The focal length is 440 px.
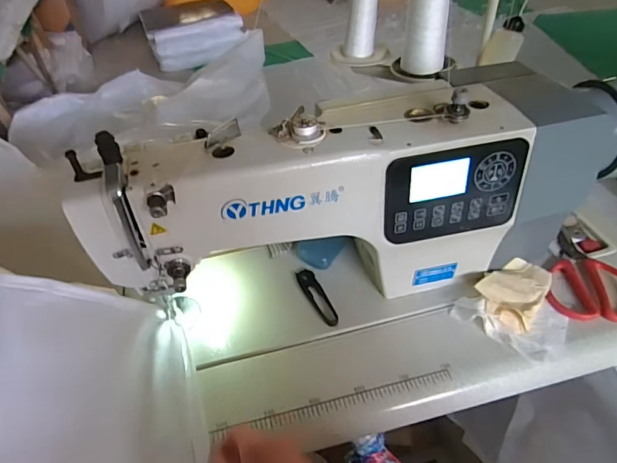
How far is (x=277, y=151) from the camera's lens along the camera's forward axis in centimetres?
43.5

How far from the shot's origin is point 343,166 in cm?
43.2

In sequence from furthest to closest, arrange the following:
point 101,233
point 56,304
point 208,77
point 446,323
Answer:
point 208,77 > point 446,323 > point 56,304 > point 101,233

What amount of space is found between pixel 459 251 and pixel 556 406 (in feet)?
1.22

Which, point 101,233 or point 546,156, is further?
point 546,156

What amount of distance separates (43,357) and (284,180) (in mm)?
305

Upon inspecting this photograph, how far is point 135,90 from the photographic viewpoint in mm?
2167

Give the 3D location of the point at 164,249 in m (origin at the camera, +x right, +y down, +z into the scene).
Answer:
(-0.146, 0.018, 0.446)

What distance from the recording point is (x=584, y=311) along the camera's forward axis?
1.809 feet

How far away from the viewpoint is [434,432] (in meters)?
1.11

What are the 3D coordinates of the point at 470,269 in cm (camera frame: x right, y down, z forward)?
(20.8, 5.0, 58.0)

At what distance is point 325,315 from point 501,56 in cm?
53.6

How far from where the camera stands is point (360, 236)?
1.602 feet

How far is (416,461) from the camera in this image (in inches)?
45.04

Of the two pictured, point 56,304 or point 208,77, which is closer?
point 56,304

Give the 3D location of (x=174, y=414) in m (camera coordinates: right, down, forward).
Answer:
(-0.144, 0.195, 0.466)

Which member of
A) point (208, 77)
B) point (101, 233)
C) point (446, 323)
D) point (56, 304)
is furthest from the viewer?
point (208, 77)

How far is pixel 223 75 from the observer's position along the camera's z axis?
1862mm

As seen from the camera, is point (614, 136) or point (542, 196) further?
point (542, 196)

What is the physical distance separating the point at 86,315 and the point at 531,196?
551 millimetres

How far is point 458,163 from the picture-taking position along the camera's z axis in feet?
1.49

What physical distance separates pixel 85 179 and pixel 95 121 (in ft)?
5.71

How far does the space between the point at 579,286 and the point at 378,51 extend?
578 millimetres
